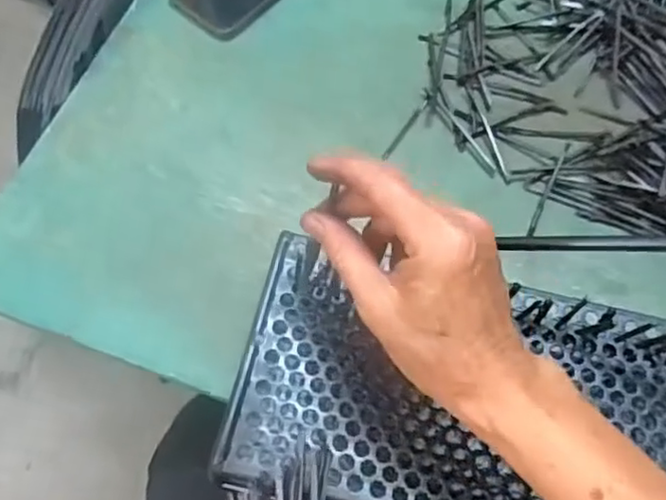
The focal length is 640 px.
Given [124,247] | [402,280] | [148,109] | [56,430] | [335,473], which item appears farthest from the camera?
[56,430]

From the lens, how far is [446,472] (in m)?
0.344

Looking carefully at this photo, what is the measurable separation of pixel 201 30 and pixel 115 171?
160 mm

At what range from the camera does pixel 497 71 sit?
569mm

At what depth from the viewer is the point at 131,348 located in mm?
440

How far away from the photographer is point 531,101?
1.829 ft

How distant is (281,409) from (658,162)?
0.376m

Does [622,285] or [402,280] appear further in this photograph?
[622,285]

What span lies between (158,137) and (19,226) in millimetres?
127

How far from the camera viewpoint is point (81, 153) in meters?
0.504

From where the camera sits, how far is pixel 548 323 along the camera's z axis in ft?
1.252

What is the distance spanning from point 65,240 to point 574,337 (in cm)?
35.6

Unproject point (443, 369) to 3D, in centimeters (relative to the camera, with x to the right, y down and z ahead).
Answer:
(4.7, 5.1, 27.9)

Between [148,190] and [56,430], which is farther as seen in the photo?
[56,430]

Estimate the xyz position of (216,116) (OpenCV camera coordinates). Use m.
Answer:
(-0.098, -0.112, 0.534)

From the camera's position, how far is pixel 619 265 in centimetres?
50.0

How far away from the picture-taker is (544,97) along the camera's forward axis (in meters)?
0.565

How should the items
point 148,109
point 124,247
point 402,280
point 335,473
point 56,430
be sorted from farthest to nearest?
point 56,430 → point 148,109 → point 124,247 → point 335,473 → point 402,280

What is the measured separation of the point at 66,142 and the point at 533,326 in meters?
0.376

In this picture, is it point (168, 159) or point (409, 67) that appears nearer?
point (168, 159)

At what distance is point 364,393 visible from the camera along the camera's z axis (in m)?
0.359

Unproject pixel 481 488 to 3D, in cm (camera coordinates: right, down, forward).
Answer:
(7.7, 12.2, 34.1)

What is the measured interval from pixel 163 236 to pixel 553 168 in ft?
1.035
